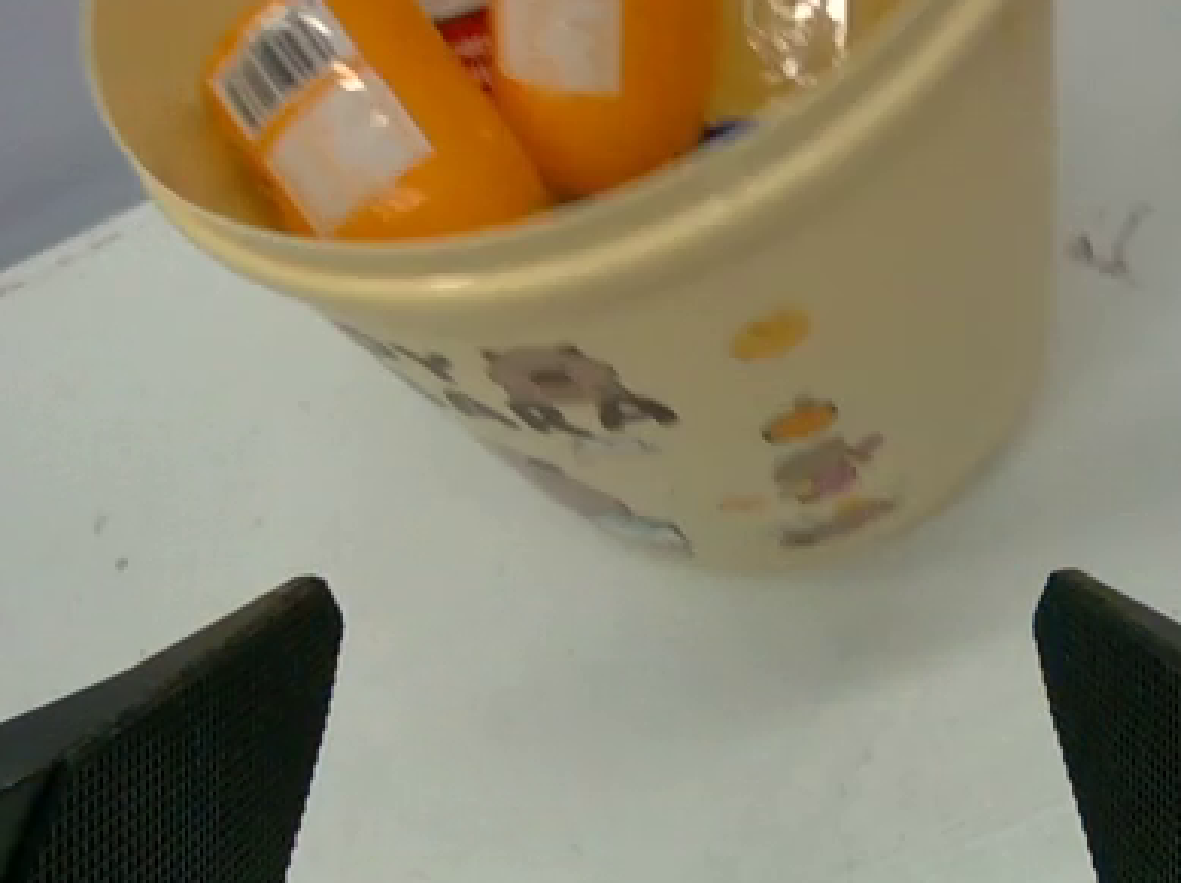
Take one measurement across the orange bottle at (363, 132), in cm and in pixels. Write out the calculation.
Actual size ≈ 5.9 cm
Endpoints: (270, 198), (461, 64)
Size in the image = √((461 − 270)² + (198 − 64)²) = 233 px
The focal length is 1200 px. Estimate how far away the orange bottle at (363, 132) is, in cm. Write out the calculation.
Distance from the camera = focal length × actual size / size in the image = 1200 × 5.9 / 233 = 30.4 cm
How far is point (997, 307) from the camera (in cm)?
33.2
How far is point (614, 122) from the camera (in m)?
0.315
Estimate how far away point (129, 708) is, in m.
0.099
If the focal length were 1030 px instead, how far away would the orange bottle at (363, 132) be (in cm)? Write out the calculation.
Distance from the camera = focal length × actual size / size in the image = 1030 × 5.9 / 233 = 26.1 cm
